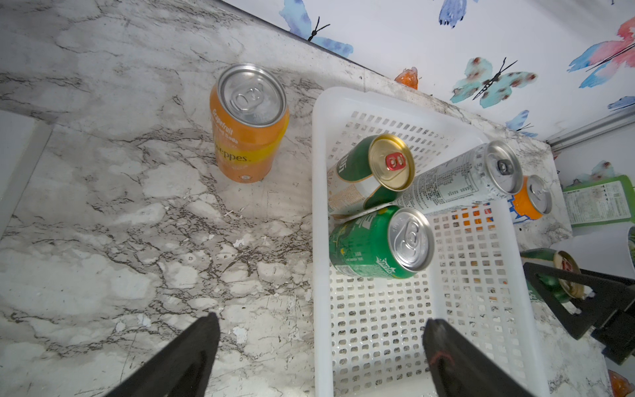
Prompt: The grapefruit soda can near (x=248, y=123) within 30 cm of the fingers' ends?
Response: Yes.

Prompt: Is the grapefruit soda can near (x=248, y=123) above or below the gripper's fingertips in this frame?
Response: Above.

